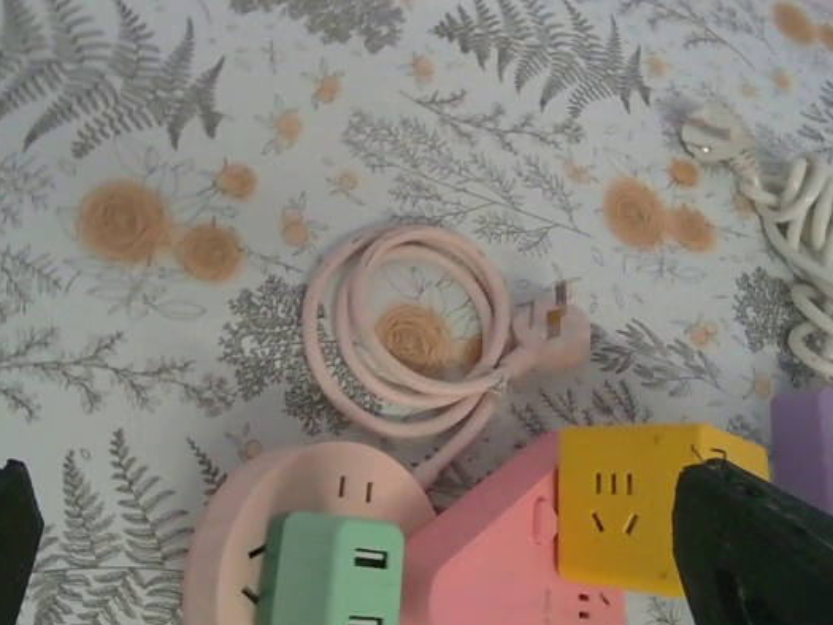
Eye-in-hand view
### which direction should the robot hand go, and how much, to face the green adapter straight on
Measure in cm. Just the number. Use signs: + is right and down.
(-0.6, 10.0)

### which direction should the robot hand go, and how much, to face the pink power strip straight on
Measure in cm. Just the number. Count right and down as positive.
(4.8, 14.0)

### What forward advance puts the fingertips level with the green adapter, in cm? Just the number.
6.4

